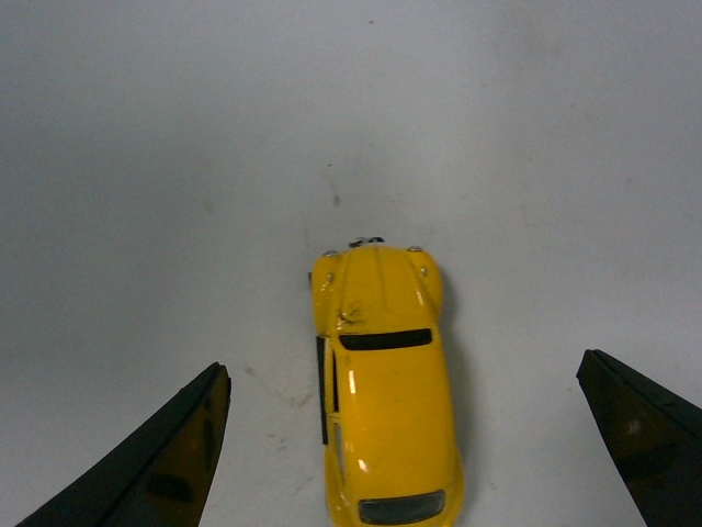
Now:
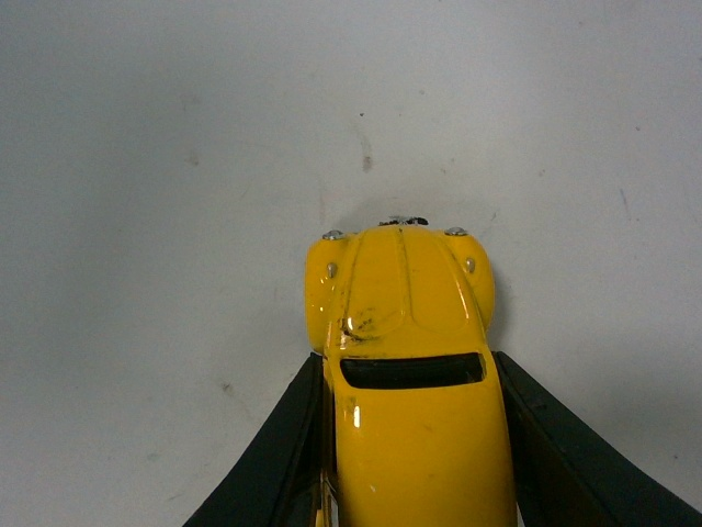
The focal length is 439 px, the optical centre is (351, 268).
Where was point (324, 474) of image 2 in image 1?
[325, 410]
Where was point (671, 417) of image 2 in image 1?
[566, 362]
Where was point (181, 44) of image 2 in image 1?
[190, 122]
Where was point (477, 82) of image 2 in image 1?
[412, 135]
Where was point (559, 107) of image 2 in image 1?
[472, 148]
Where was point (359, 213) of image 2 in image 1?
[333, 237]
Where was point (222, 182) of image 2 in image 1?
[231, 223]
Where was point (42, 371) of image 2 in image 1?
[113, 371]
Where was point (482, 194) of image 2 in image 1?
[421, 216]
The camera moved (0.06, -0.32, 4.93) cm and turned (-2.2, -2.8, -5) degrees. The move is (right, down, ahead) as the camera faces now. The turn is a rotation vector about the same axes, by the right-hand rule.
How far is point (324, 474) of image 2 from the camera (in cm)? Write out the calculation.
In image 1: (325, 410)
Lens distortion: small
Without the rotation = (325, 410) rotated by (2.2, 2.8, 5) degrees = (335, 389)
Shift in y = 389 − 474 = -85 px
Pixels from centre = 389 − 268 = 121 px
Depth = (focal length × move down − pixels from centre × move ahead) / shift = (439 × (-0.32) − 121 × 4.93) / (-85) = (-140.48 − 596.53) / (-85) = -737.01 / (-85) = 8.7 cm
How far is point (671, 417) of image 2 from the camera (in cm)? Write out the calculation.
In image 1: (566, 362)
Lens distortion: small
Without the rotation = (566, 362) rotated by (2.2, 2.8, 5) degrees = (583, 366)
Shift in x = 583 − 671 = -88 px
Pixels from centre = 583 − 351 = 232 px
Depth = (focal length × move right − pixels from centre × move ahead) / shift = (439 × 0.06 − 232 × 4.93) / (-88) = (26.34 − 1143.76) / (-88) = -1117.42 / (-88) = 12.7 cm
